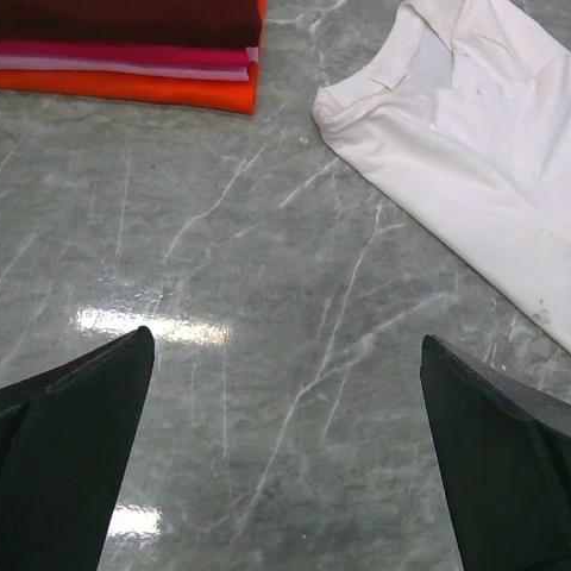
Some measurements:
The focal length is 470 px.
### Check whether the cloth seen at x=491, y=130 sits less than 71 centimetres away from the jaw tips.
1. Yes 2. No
1

